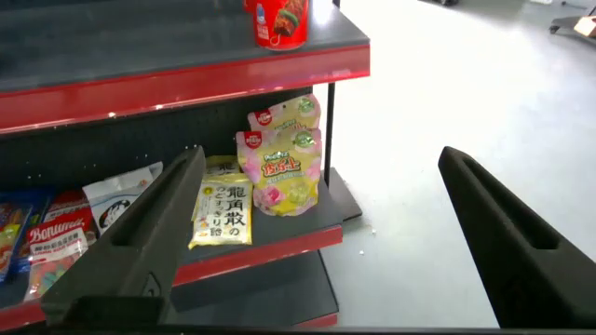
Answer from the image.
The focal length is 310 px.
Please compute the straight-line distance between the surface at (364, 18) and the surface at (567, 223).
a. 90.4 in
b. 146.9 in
a.
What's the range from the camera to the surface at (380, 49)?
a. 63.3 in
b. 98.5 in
b.
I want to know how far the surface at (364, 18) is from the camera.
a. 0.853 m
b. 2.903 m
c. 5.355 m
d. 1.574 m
b.
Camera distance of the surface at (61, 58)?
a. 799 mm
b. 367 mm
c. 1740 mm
b.
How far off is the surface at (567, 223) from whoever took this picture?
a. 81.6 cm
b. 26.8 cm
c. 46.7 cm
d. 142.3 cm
d.
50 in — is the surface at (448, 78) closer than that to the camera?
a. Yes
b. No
b.
